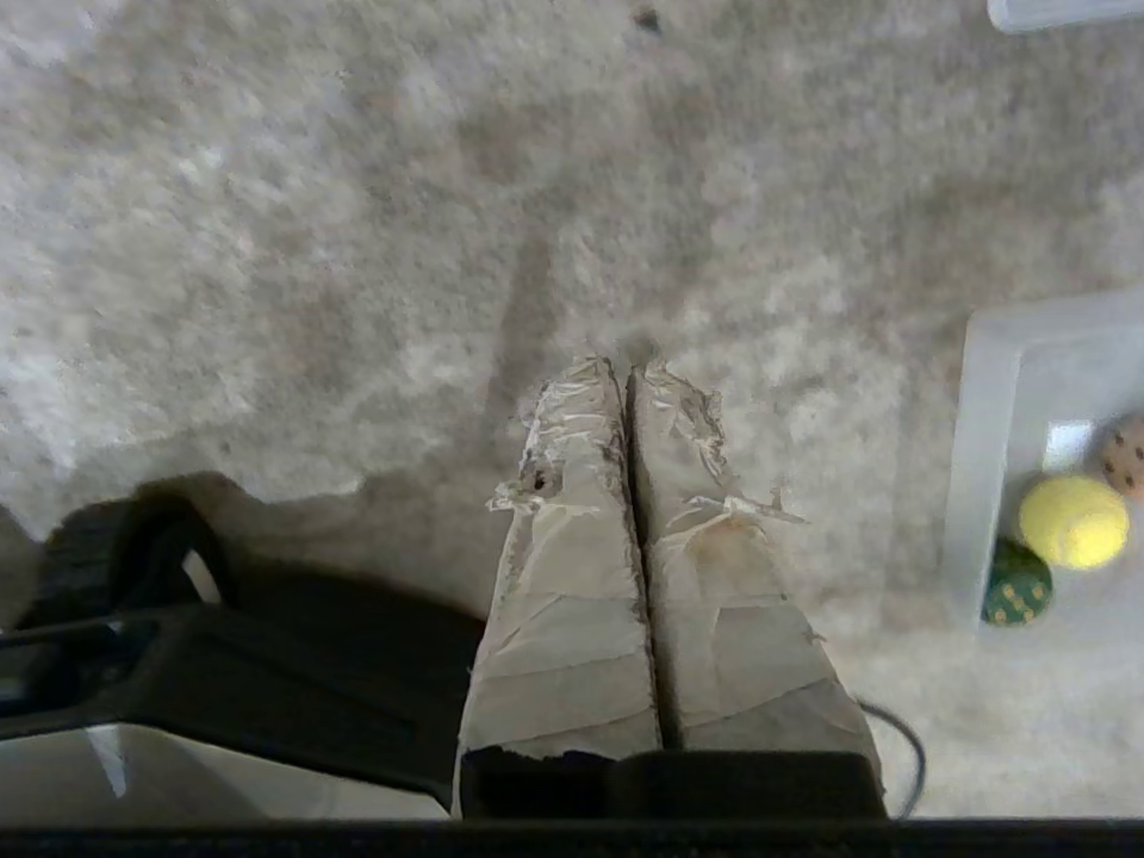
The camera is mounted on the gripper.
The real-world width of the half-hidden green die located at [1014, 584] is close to 1.9 in.
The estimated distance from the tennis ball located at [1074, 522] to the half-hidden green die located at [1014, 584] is 2.4 in.
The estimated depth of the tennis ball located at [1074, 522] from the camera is 21.1 in.
